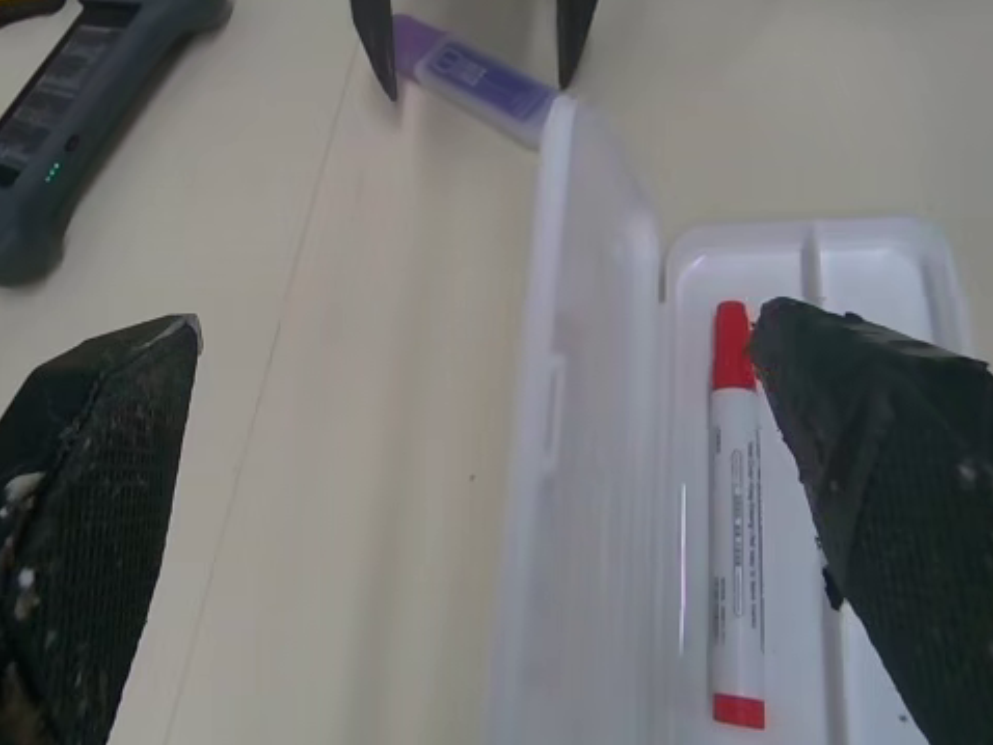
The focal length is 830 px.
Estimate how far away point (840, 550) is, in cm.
8.2
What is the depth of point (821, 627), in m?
0.23
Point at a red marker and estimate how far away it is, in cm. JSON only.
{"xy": [734, 407], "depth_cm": 26.7}
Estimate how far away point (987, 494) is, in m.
0.06
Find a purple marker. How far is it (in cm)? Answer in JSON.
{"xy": [493, 92], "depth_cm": 36.5}
